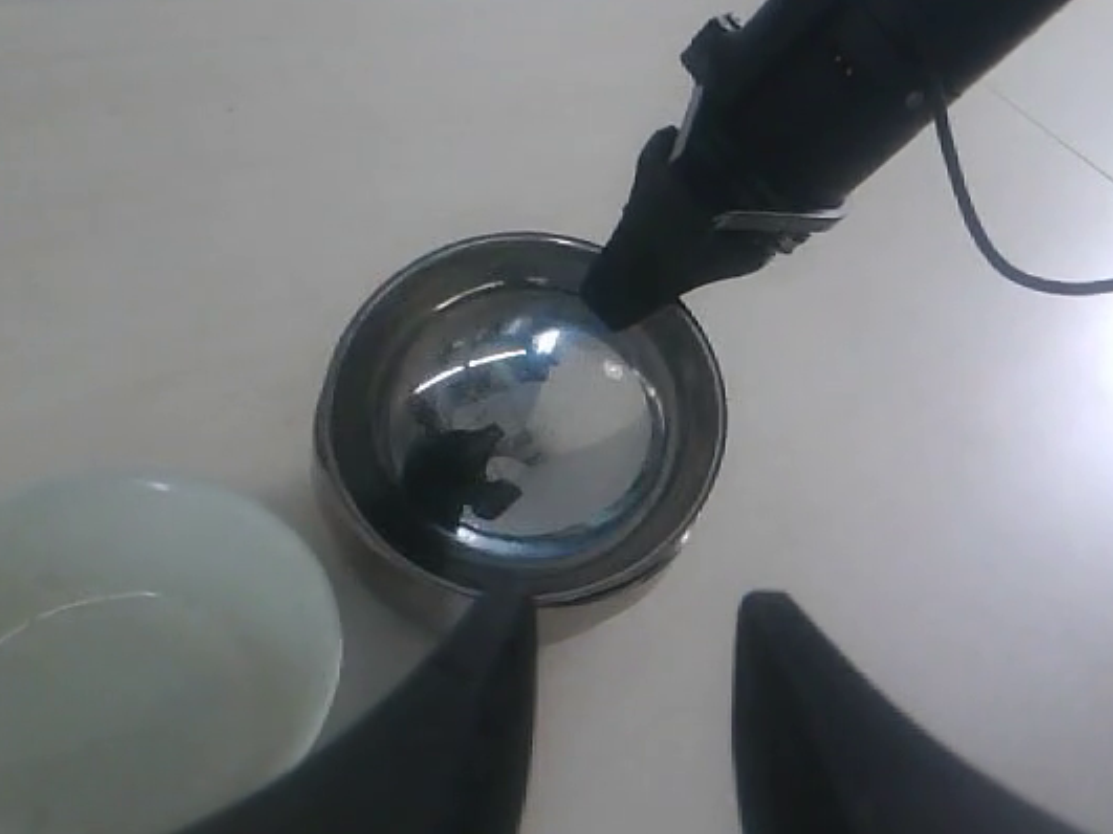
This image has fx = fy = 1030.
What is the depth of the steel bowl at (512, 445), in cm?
35.9
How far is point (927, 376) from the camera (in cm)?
57.7
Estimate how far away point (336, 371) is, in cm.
34.9
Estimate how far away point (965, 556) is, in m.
0.491
